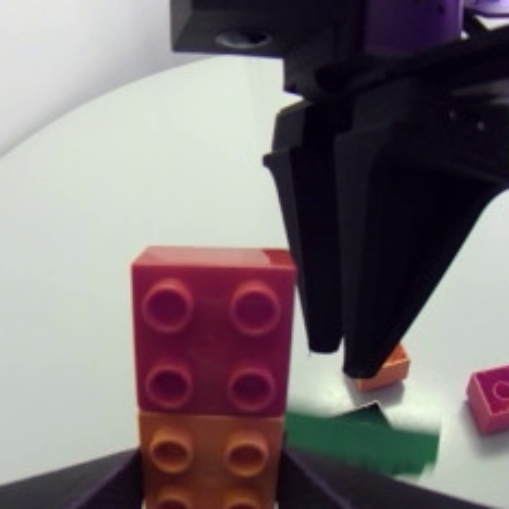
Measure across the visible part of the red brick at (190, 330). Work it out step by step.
Real size: about 3.0 cm
Opposite edges: (136, 329), (290, 333)
Size in pixels = sqrt((290 - 136)^2 + (333 - 329)^2) = 154 px
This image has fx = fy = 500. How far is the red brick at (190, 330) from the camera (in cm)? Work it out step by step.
Depth = focal length * real size / size in pixels = 500 * 3.0 / 154 = 9.7 cm
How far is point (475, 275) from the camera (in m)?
0.34
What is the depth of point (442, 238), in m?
0.12
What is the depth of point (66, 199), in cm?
52.9
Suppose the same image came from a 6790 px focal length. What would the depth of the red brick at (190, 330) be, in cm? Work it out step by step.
Depth = focal length * real size / size in pixels = 6790 * 3.0 / 154 = 132.3 cm
